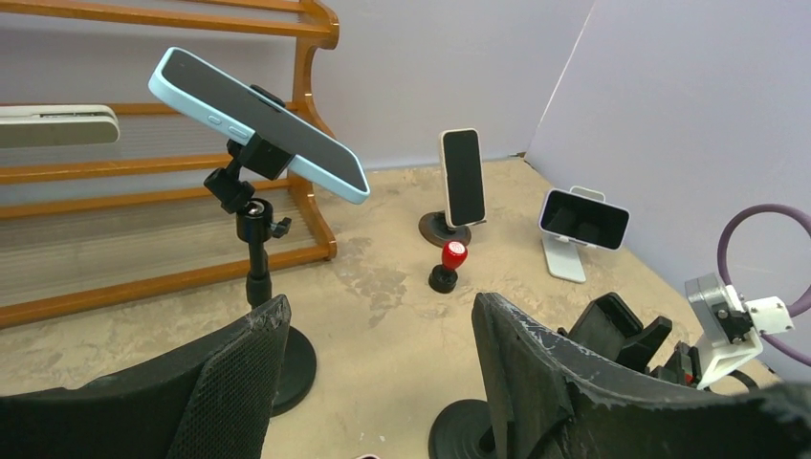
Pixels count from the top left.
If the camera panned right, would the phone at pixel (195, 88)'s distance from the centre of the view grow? yes
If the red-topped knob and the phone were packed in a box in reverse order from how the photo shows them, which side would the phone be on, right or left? right
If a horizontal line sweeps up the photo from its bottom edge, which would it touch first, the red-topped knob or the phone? the red-topped knob
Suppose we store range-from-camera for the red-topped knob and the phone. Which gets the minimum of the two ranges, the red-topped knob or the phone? the phone
